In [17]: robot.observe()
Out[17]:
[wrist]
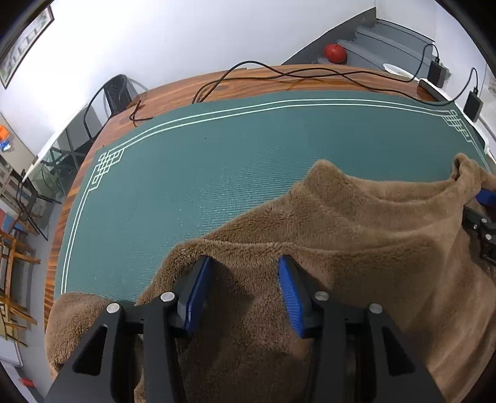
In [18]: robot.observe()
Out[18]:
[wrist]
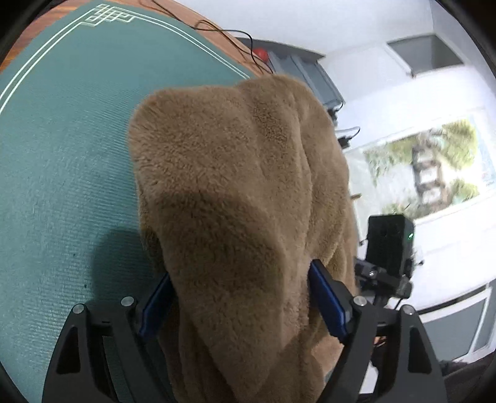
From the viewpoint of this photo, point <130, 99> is 12.2 cm away.
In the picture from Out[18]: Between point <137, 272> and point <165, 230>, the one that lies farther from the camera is point <137, 272>.
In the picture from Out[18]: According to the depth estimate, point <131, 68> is 12.3 cm from the camera.
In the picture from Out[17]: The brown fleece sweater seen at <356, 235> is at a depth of 10.6 cm.
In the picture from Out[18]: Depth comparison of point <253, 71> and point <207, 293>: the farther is point <253, 71>.
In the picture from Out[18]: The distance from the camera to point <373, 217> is 23.5 cm.
